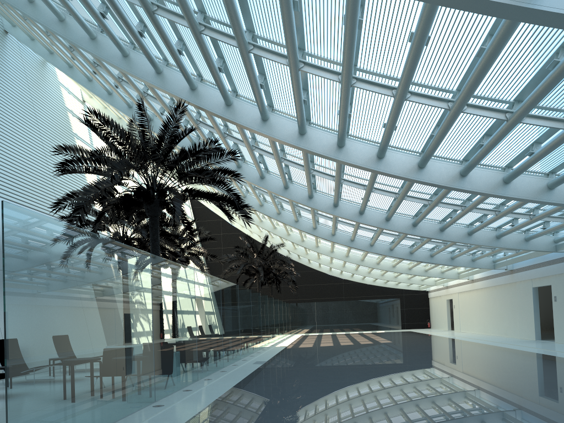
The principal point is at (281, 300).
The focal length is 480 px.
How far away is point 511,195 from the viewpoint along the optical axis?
35.4 ft

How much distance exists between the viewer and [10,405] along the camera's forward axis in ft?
15.2

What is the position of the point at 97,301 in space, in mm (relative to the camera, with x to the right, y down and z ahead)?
(-2501, 2, 6500)

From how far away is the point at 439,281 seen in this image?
33.4 m

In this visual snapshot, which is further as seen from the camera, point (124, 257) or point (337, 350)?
point (337, 350)

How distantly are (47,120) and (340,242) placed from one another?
13.8m

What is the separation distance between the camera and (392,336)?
30.0 m

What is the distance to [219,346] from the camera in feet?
44.9

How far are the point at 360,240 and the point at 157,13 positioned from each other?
15879 mm

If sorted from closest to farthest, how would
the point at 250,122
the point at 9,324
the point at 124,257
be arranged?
the point at 9,324 < the point at 124,257 < the point at 250,122

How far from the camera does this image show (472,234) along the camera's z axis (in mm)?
16751

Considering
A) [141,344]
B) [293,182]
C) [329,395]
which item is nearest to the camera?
[141,344]

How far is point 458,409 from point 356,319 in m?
33.5

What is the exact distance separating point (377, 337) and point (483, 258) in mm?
10180

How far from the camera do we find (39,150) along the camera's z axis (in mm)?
18880

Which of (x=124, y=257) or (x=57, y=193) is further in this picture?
(x=57, y=193)

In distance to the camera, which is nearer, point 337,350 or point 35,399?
point 35,399

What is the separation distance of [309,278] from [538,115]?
34.3m

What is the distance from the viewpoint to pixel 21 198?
16.7 meters

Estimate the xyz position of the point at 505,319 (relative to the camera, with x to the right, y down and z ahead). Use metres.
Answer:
(11.08, 0.91, 23.83)

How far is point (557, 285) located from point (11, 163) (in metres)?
20.4

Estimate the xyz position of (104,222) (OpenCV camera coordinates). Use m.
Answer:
(-6.07, -2.67, 16.40)

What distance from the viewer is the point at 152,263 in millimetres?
8674
